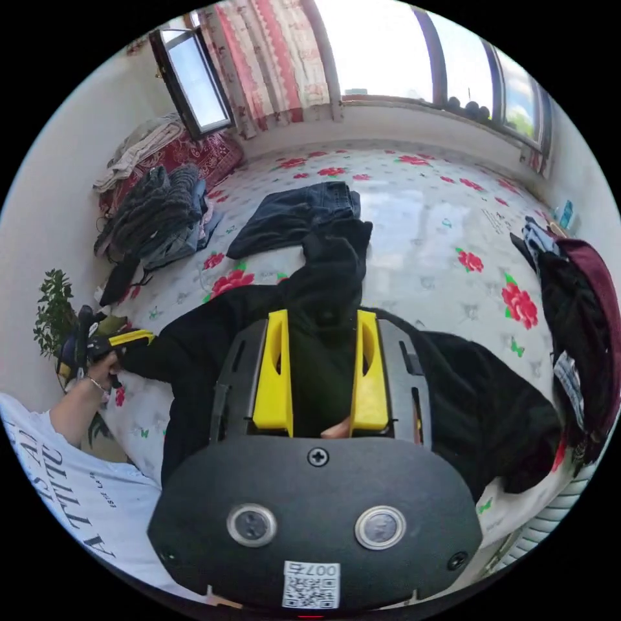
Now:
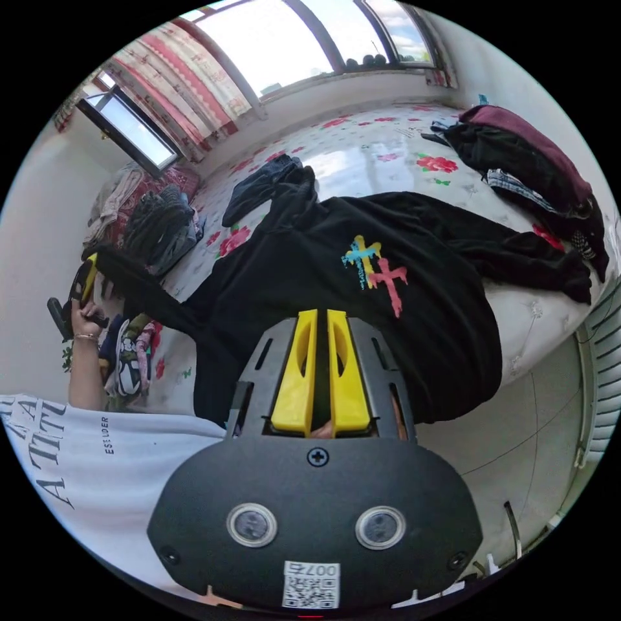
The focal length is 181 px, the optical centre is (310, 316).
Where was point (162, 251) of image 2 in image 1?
[153, 248]
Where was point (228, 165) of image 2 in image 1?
[277, 155]
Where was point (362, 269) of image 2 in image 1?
hidden
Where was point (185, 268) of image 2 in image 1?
[173, 283]
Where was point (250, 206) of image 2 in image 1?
[270, 243]
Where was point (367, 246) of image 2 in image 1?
hidden
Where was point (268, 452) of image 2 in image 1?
on the gripper
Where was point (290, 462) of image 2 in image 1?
on the gripper
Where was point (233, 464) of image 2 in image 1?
on the gripper
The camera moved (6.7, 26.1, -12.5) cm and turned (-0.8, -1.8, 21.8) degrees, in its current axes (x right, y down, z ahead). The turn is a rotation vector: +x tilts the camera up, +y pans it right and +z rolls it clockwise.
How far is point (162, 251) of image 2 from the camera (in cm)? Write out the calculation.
Match in image 1: (153, 248)
Lens distortion: too large to triangulate
Estimated depth ≈ 61.4 cm
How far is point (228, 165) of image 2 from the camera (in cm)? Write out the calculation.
Match in image 1: (277, 155)
Lens distortion: too large to triangulate
Estimated depth ≈ 116.5 cm
